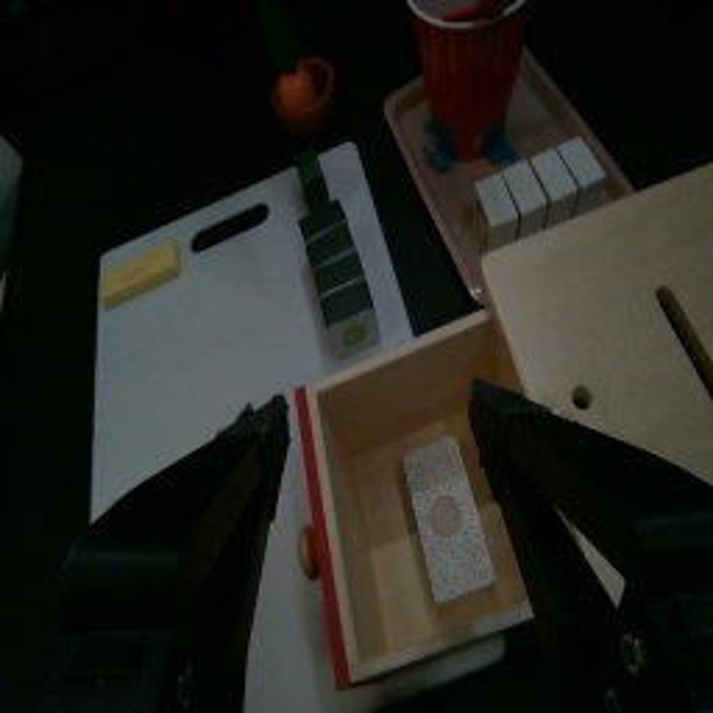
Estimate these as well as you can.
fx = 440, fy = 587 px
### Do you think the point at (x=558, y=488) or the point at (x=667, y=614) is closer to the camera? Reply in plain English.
Of the point at (x=558, y=488) and the point at (x=667, y=614), the camera is closer to the point at (x=667, y=614).

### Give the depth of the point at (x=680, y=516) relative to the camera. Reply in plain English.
From the viewpoint of this photo, the point at (x=680, y=516) is 2.9 in away.

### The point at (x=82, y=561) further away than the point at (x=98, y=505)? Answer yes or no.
no

